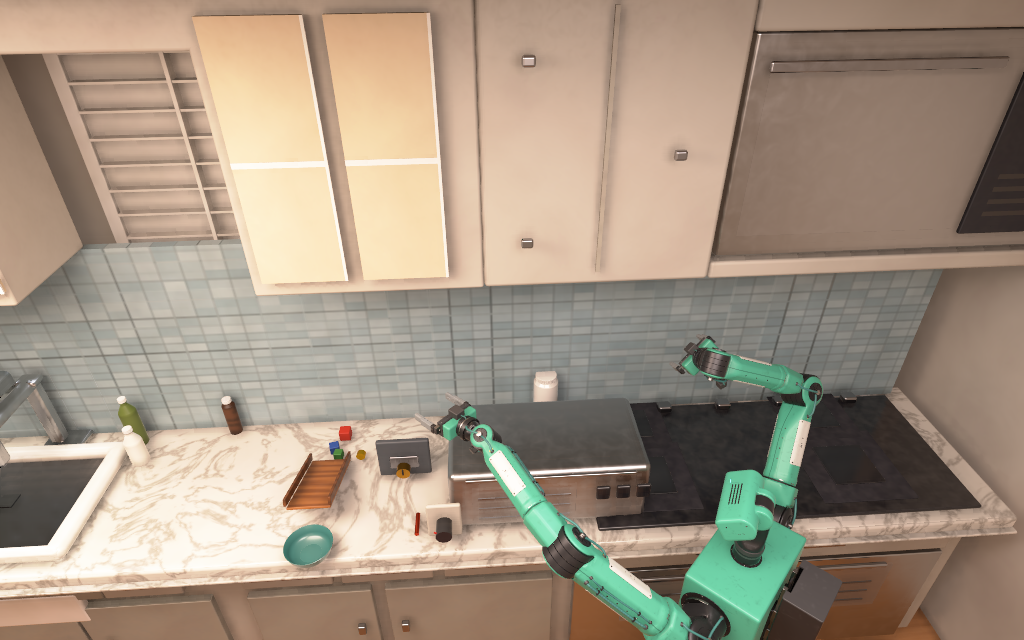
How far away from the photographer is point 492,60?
156.9 centimetres

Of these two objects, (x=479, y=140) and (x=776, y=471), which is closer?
(x=479, y=140)

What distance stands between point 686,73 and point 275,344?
5.839 feet

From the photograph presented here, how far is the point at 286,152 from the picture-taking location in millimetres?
1636

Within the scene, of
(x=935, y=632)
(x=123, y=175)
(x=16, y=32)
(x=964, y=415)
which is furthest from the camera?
(x=935, y=632)

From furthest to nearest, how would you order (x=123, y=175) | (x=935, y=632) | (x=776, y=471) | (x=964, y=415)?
1. (x=935, y=632)
2. (x=964, y=415)
3. (x=123, y=175)
4. (x=776, y=471)

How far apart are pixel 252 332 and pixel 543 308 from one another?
3.731 ft

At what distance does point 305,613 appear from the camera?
238.5cm

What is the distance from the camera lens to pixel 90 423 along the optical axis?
2.603 m

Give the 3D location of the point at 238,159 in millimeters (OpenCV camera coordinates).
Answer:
(-722, -424, 1637)

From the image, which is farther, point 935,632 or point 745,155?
point 935,632

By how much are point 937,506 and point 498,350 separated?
5.659 ft

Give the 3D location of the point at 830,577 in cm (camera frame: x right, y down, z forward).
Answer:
(80.7, 65.3, 157.1)

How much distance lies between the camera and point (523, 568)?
2322mm

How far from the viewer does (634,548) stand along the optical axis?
7.167 feet

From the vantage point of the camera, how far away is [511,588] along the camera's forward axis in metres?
2.386

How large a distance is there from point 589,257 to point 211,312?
145.8 cm

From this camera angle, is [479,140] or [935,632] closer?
[479,140]

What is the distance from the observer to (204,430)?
104.14 inches

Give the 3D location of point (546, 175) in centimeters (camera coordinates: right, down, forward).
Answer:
(9.7, -40.7, 174.5)

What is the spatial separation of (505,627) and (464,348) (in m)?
1.151

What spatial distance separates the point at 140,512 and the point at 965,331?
3339 millimetres

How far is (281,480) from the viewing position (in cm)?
240.9
